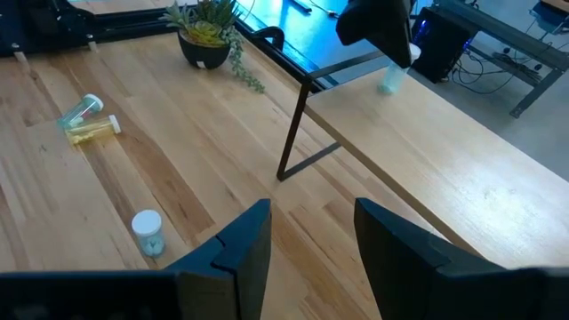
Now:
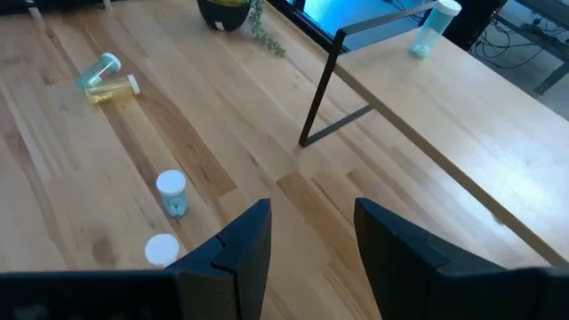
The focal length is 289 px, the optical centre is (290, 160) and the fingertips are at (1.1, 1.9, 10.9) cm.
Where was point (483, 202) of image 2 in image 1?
[444, 234]
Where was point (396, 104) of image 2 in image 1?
[362, 141]
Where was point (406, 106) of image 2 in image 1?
[372, 143]
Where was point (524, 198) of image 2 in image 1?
[481, 229]
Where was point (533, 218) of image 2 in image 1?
[491, 248]
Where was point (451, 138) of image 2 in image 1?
[413, 171]
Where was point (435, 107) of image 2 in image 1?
[399, 142]
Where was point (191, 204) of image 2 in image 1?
[168, 241]
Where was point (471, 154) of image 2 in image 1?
[432, 186]
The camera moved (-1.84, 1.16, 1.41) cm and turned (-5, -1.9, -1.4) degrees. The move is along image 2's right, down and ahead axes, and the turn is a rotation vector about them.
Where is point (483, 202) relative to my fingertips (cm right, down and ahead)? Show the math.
Match in image 1: (444, 234)
Lens distortion: small
Corrected for the turn = (444, 234) rotated by (5, 1.9, 1.4) degrees = (452, 213)
Disparity in x = 452 − 483 = -31 px
Pixels from centre = 452 − 290 = 162 px
Depth = (focal length × move right − pixels from centre × move ahead) / disparity = (289 × (-1.84) − 162 × 1.41) / (-31) = (-531.76 − 228.42) / (-31) = -760.18 / (-31) = 24.5 cm
Right of the camera = (x − centre x) × depth / focal length = (483 − 290) × 24.5 / 289 = 16.4 cm
Down from the camera = (y − centre y) × depth / focal length = (202 − 160) × 24.5 / 289 = 3.6 cm
Offset = (right, down, depth) − fingertips = (16.4, 3.6, 24.5) − (1.1, 1.9, 10.9) = (15.3, 1.7, 13.6) cm
If I closed now, would that point be between the fingertips? no
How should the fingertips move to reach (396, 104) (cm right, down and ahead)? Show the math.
Match in image 1: (362, 141)
Lens distortion: small
Corrected for the turn = (362, 141) rotated by (5, 1.9, 1.4) degrees = (374, 117)
Disparity in x = 374 − 396 = -22 px
Pixels from centre = 374 − 290 = 84 px
Depth = (focal length × move right − pixels from centre × move ahead) / disparity = (289 × (-1.84) − 84 × 1.41) / (-22) = (-531.76 − 118.44) / (-22) = -650.2 / (-22) = 29.6 cm
Right of the camera = (x − centre x) × depth / focal length = (396 − 290) × 29.6 / 289 = 10.9 cm
Down from the camera = (y − centre y) × depth / focal length = (104 − 160) × 29.6 / 289 = -5.7 cm
Offset = (right, down, depth) − fingertips = (10.9, -5.7, 29.6) − (1.1, 1.9, 10.9) = (9.8, -7.6, 18.7) cm
If I closed now, would that point be between the fingertips? no
